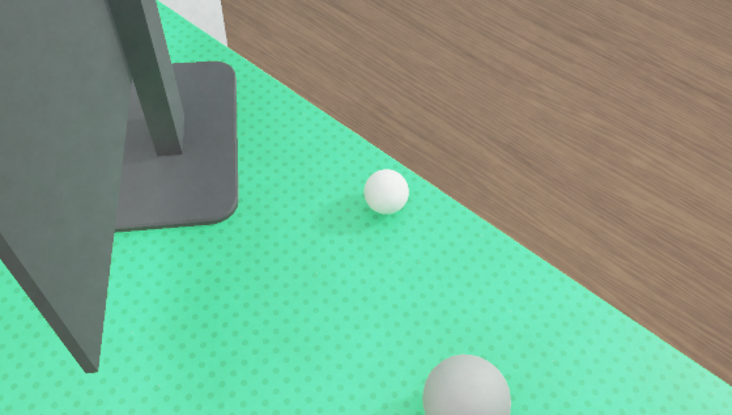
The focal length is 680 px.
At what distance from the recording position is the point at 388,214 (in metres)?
0.65

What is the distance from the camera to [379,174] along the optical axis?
2.089 ft

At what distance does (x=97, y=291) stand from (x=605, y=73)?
2.01 metres

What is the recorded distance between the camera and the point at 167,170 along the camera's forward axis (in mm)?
667

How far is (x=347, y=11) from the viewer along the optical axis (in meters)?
2.28

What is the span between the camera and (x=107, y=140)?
0.50 m

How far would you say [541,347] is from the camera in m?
0.59

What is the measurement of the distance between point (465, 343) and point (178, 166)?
0.33 meters

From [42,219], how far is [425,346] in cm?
33.6

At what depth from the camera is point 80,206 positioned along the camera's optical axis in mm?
425

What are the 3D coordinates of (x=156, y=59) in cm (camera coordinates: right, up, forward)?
(-18.1, 12.7, 57.4)

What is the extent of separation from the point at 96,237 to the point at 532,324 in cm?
36.8

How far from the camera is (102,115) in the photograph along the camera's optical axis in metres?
0.49

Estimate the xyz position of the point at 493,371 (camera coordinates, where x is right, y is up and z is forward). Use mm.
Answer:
(95, -121, 512)

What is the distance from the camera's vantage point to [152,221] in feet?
2.08

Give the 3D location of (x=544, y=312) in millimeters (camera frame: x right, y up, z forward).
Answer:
(158, -93, 608)
